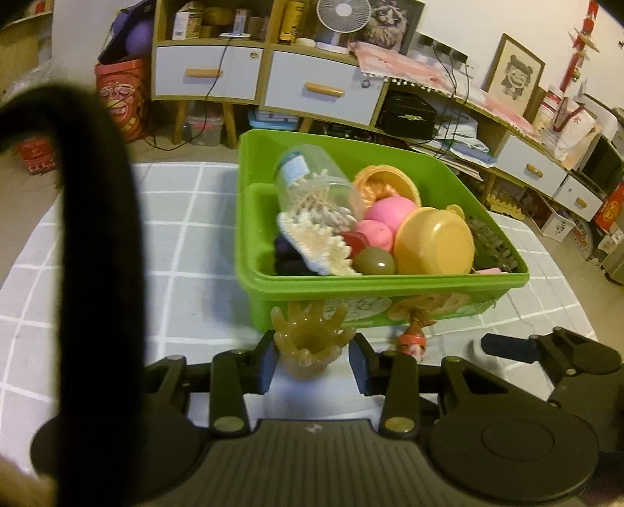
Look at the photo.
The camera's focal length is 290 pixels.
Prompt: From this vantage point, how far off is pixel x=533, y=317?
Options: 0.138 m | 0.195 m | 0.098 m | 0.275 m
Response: 0.275 m

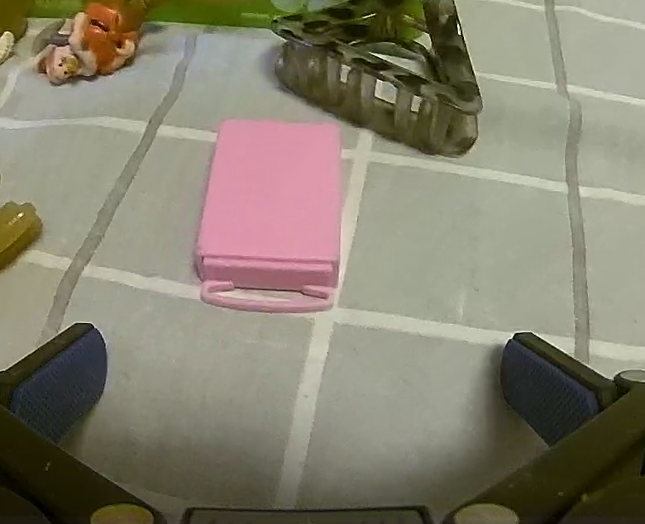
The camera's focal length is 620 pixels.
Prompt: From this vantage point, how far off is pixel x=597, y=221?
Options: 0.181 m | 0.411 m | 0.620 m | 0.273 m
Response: 0.181 m

